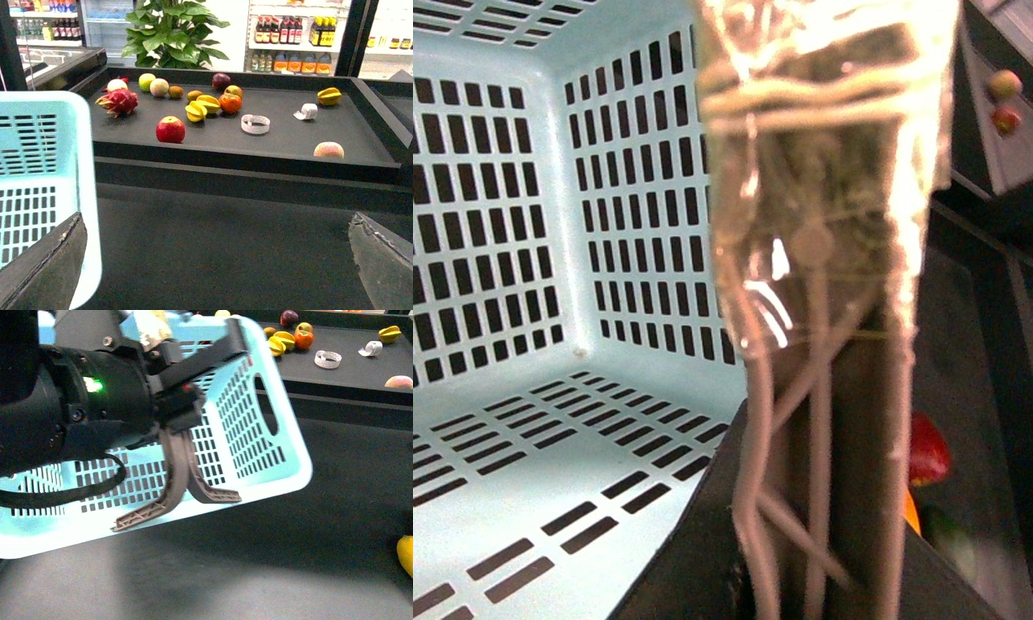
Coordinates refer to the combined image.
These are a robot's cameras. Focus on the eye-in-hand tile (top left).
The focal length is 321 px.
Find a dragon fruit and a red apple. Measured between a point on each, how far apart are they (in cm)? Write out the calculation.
Dragon fruit: at (117, 101), depth: about 115.0 cm
Red apple: at (170, 128), depth: about 100.2 cm
Gap across the image: about 22.4 cm
Depth gap = 115.0 - 100.2 = 14.8 cm
Straight-line distance = sqrt(gap across the image^2 + depth gap^2) = sqrt(22.4^2 + 14.8^2) = 26.8 cm
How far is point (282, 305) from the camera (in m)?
0.564
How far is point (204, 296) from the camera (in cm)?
58.5
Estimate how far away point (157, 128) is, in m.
1.030
